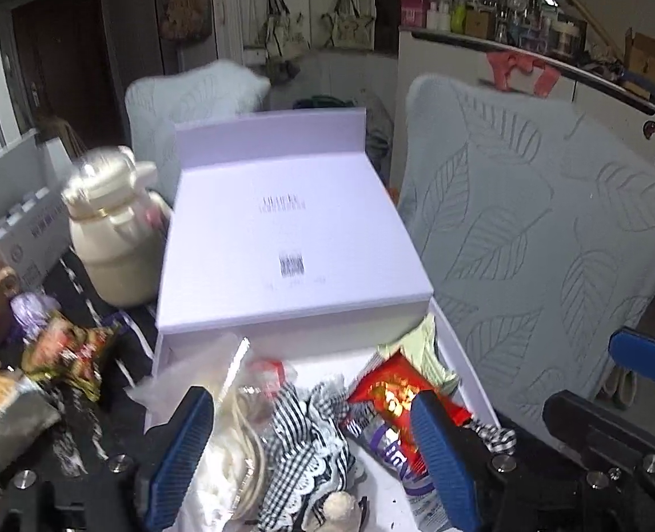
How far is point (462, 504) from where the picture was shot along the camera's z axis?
0.07 meters

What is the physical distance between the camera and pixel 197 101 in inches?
20.32

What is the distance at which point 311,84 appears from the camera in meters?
1.99

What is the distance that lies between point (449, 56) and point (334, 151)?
120.1cm

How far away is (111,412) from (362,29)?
2.49m

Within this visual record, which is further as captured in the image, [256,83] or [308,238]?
[256,83]

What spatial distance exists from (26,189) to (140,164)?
297mm

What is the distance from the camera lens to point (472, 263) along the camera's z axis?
0.46 m

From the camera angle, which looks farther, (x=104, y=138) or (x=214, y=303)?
(x=104, y=138)

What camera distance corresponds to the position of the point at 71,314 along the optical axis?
1.093 ft

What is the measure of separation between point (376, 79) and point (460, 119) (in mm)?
1671

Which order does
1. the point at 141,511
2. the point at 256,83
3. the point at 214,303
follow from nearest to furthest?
the point at 141,511
the point at 214,303
the point at 256,83

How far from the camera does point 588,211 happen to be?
0.36 metres

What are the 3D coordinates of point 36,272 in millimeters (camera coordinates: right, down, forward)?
(-403, -2, 366)

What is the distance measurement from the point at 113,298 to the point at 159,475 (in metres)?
0.32

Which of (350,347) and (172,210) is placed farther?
(172,210)

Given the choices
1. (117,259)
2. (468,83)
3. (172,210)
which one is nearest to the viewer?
(117,259)

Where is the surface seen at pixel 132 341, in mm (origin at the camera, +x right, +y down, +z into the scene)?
(-196, 72, 307)

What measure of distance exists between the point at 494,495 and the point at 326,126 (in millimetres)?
396

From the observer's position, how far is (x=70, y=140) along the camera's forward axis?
667 millimetres

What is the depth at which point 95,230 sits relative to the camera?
27.1 centimetres

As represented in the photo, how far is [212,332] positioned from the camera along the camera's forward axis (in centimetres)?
25.4

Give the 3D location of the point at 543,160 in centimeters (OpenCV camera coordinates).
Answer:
(28.9, -14.7, 39.1)
